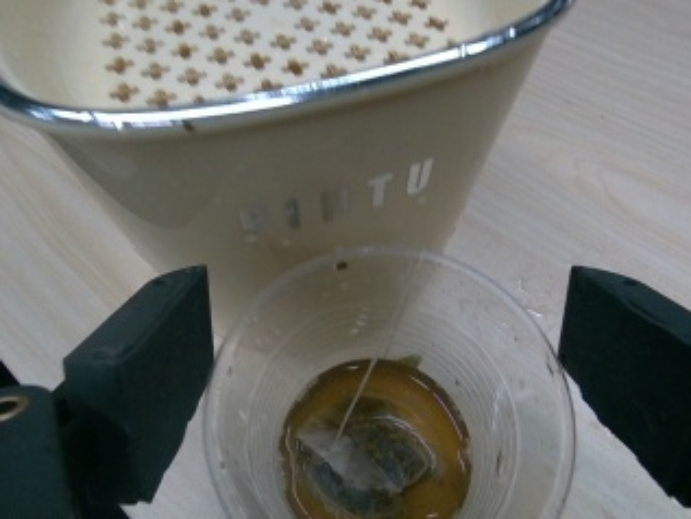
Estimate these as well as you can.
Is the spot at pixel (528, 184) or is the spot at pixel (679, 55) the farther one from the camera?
spot at pixel (679, 55)
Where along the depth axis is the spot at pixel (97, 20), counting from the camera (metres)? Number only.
0.146
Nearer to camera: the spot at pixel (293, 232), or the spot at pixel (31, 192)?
spot at pixel (293, 232)
